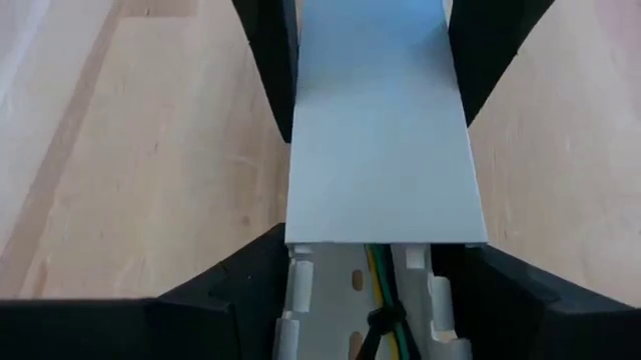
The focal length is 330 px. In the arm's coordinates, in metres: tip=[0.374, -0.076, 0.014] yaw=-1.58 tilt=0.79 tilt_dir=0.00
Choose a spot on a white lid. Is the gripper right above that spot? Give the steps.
White lid: at (381, 150)
Going straight down, the gripper lands at: (353, 240)
Error right in the picture ≈ 0.006 m
Error up in the picture ≈ 0.015 m
Picture right, in the arm's axes = (cos(yaw), sin(yaw)) = (cos(-1.58), sin(-1.58)) = (-0.009, -1.000)
Picture up, in the arm's axes = (-sin(yaw), cos(yaw)) = (1.000, -0.009)
Move = error right · picture right + error up · picture up = 0.006 · (-0.009, -1.000) + 0.015 · (1.000, -0.009) = (0.015, -0.006) m
Goal = tip + move = (0.374, -0.076) + (0.015, -0.006) = (0.389, -0.082) m
Distance to move = √(0.015² + (-0.006)²) = 0.016 m
Lined up (within 0.02 m)? 0.016 < 0.02, so yes
